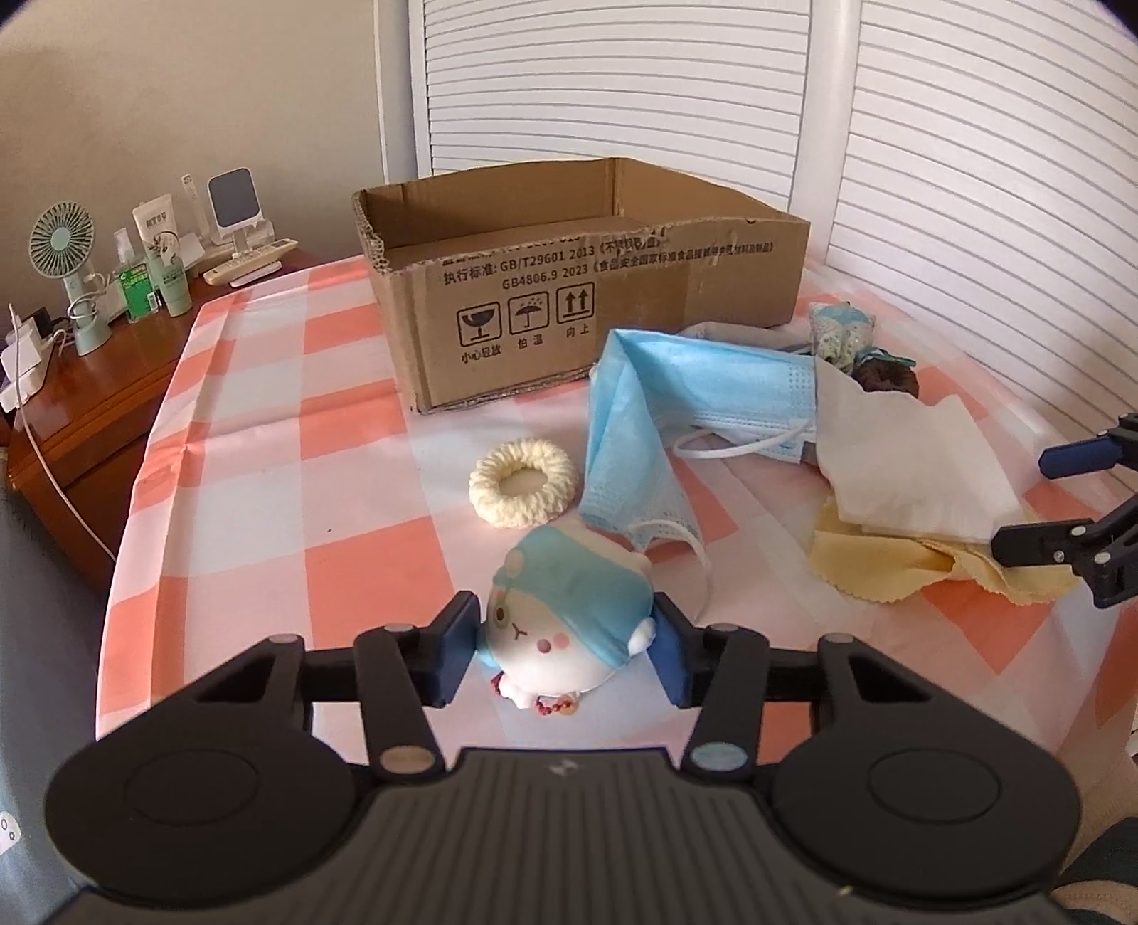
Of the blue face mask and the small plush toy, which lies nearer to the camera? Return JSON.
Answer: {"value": "small plush toy"}
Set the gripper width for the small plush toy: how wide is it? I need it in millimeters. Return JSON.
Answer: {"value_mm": 38}
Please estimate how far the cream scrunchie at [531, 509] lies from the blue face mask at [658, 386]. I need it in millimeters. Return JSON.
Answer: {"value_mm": 73}
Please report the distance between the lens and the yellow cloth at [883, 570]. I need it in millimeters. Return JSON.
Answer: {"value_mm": 171}
